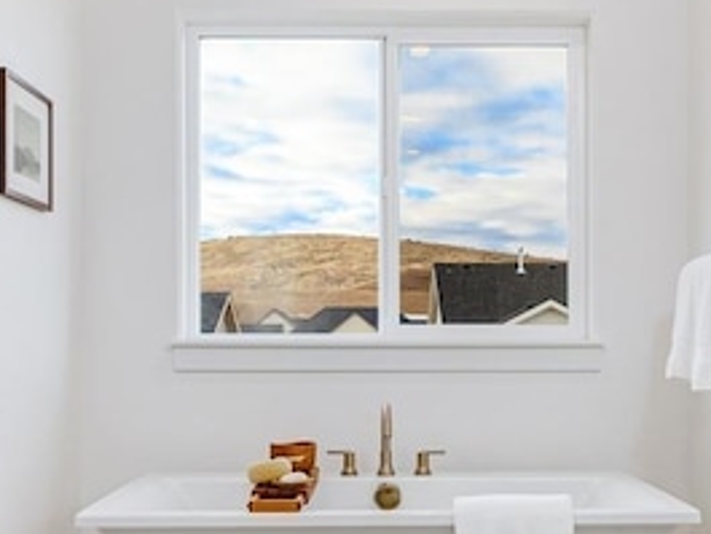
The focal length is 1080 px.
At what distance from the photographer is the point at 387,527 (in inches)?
105

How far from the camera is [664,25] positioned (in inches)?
148

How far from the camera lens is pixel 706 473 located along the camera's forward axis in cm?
348

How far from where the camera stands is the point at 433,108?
12.8 feet

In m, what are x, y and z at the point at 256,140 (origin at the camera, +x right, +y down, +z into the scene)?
(-0.35, -0.45, 3.90)

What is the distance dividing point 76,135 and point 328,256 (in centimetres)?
95

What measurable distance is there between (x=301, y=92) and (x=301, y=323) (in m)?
0.83

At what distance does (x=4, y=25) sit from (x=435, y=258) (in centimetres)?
164

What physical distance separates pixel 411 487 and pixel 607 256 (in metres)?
1.06

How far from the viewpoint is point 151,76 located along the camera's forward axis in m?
3.77

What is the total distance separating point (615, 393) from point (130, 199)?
180 centimetres

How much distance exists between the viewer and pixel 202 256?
3.86 meters

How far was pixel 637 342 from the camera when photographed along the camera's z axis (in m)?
3.70

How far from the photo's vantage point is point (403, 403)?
145 inches

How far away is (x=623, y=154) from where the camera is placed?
148 inches

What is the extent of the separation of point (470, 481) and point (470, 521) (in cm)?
80

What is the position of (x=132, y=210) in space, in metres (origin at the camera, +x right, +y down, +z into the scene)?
(-0.76, -0.19, 3.75)

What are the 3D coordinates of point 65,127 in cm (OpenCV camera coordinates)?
(-93, -45, 354)
